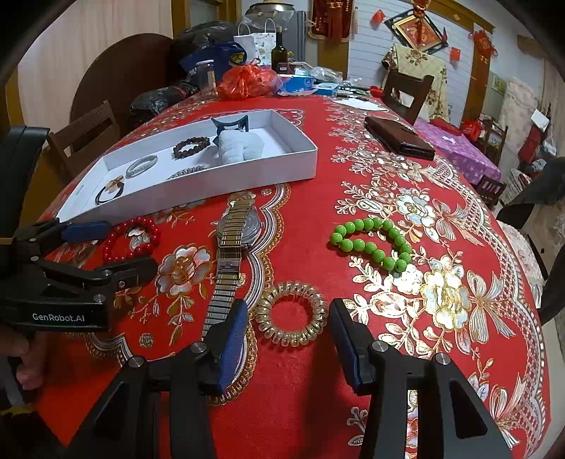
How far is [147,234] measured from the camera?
0.18m

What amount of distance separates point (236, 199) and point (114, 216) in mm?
138

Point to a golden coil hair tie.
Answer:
(292, 288)

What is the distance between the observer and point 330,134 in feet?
1.07

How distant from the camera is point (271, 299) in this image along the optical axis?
5.21 inches

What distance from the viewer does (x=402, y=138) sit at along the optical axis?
29.1 centimetres

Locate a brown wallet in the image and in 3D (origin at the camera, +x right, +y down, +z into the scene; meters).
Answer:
(399, 139), at (0.188, -0.182, 0.285)

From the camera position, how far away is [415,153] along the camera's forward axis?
0.28 metres

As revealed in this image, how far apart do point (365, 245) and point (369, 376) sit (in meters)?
0.11

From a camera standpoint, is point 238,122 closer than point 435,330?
No

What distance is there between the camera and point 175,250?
164mm

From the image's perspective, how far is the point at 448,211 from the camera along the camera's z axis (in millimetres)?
195

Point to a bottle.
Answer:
(280, 49)

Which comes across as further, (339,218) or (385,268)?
(339,218)

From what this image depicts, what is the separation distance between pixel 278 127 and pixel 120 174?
0.915 ft

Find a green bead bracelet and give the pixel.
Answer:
(355, 243)

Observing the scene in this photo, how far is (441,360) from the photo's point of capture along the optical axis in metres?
0.06

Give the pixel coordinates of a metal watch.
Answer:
(233, 233)

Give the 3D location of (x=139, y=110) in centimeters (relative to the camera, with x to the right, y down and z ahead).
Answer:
(-63.5, -61.8, 64.8)

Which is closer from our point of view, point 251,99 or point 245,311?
point 245,311

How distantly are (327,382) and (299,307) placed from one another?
49 mm

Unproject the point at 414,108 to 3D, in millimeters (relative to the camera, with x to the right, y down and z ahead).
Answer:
(438, -479, 515)
